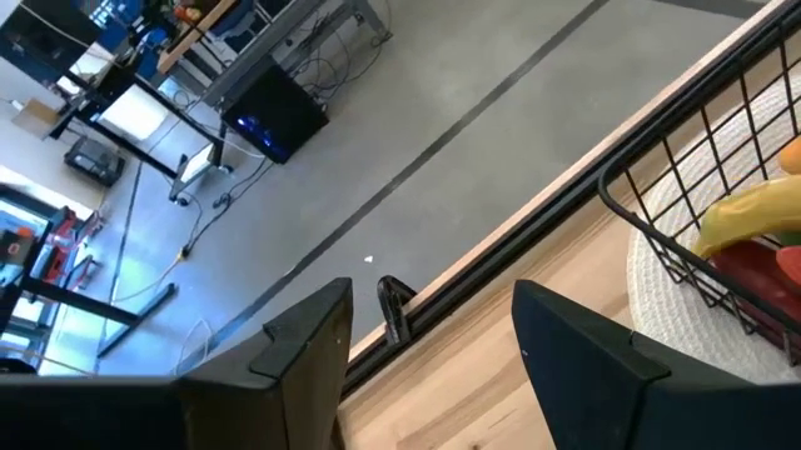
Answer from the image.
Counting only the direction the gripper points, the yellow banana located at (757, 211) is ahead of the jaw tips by 0.141 m.
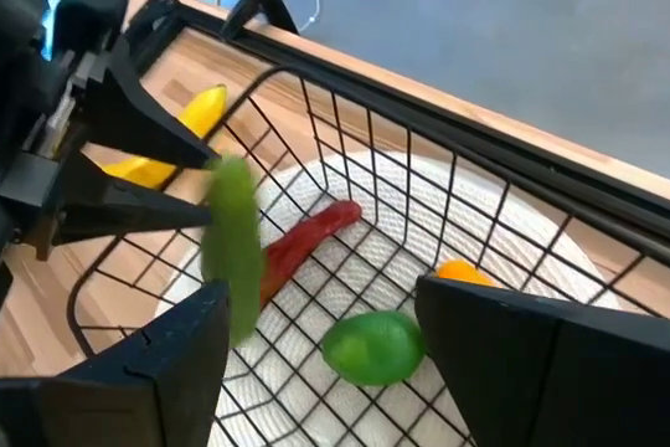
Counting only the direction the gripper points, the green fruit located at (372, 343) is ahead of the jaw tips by 0.119 m.
